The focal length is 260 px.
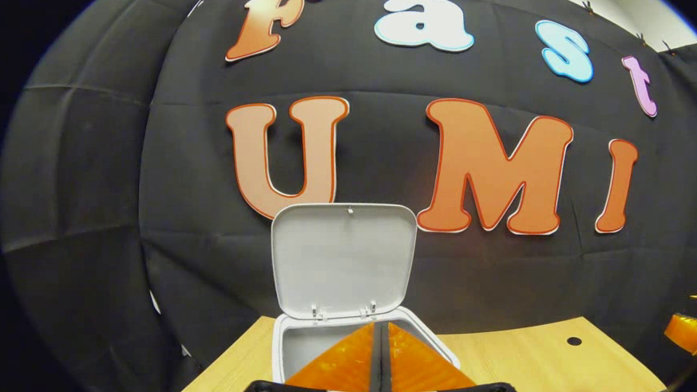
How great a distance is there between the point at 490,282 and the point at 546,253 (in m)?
0.177

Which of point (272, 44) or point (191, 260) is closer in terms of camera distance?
point (272, 44)

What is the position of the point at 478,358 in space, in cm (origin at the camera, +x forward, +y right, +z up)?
(49.4, 34.4, -51.4)

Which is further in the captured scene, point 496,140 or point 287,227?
point 496,140

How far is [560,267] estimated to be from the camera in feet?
1.622

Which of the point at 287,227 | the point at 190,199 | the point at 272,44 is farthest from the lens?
the point at 190,199

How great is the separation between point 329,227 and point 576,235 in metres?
0.637

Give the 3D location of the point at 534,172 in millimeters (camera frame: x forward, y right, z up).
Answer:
(443, 401, 64)

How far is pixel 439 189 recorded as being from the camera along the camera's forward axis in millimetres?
499

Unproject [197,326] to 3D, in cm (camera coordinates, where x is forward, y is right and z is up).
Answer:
(67.6, -56.2, -51.6)

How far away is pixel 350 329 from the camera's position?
37.2cm

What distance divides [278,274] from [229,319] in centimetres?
63.8

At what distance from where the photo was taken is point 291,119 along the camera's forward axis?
1.770ft

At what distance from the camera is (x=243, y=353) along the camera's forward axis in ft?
1.779

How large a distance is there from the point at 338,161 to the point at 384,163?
0.318 ft

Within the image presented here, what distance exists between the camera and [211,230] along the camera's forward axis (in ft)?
2.057

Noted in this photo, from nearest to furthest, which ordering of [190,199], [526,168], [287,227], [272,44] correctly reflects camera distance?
[287,227], [526,168], [272,44], [190,199]

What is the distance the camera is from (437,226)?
517 mm

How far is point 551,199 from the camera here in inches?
17.65

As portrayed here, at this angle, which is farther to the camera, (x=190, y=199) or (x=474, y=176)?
(x=190, y=199)

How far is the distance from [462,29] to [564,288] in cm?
86.8

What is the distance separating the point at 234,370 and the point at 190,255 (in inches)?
15.31

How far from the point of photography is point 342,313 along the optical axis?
370mm
